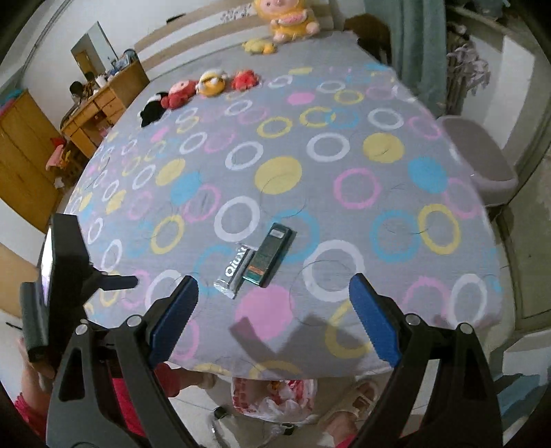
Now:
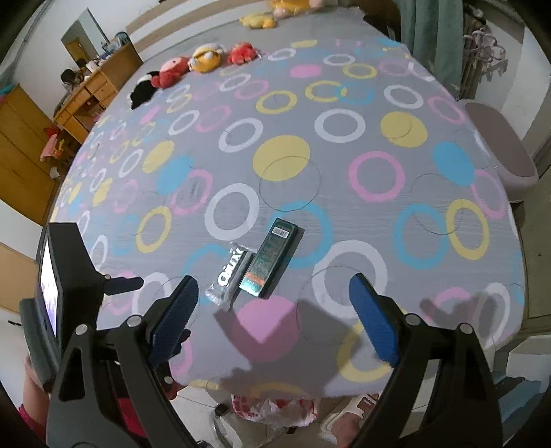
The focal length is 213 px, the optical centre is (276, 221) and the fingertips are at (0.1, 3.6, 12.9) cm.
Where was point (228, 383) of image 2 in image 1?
[231, 363]
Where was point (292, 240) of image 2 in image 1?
[286, 240]
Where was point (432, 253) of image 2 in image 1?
[405, 249]
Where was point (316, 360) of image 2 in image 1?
[307, 338]
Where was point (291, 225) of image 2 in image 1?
[286, 228]
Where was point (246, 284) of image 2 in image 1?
[248, 274]
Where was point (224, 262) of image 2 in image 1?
[231, 258]
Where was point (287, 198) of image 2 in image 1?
[283, 207]
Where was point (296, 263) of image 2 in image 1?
[289, 258]
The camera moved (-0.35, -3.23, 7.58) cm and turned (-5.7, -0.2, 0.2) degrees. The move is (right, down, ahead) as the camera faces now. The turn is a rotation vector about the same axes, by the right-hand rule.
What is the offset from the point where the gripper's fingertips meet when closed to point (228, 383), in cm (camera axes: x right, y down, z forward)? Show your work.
Match in image 1: (231, 363)
Lens distortion: too large to triangulate
Depth by eye: about 25.3 cm
Right of the camera: about -7.4 cm
Down from the camera: about 25.2 cm
Offset = (right, down, depth) - fingertips = (-7.4, 25.2, 25.3) - (0.1, 3.6, 12.9) = (-7.5, 21.6, 12.4) cm
Is that point where the fingertips would close? no
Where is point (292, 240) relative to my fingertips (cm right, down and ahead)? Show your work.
Match in image 1: (286, 240)
Lens distortion: small
Corrected for the turn = (286, 240) rotated by (5.7, 0.2, -0.2) degrees = (287, 219)
Disparity in y = 219 - 240 = -21 px
Pixels from centre = 219 - 221 = -2 px
Depth = (focal length * move down - pixels from centre * move ahead) / disparity = (213 * (-3.23) - (-2) * 7.58) / (-21) = (-687.99 - (-15.16)) / (-21) = -672.83 / (-21) = 32.0 cm
Right of the camera = (x - centre x) * depth / focal length = (292 - 276) * 32.0 / 213 = 2.4 cm
Down from the camera = (y - centre y) * depth / focal length = (240 - 221) * 32.0 / 213 = 2.9 cm
Offset = (right, down, depth) - fingertips = (2.4, 2.9, 32.0) - (0.1, 3.6, 12.9) = (2.3, -0.7, 19.1) cm
Is that point where the fingertips would close? no
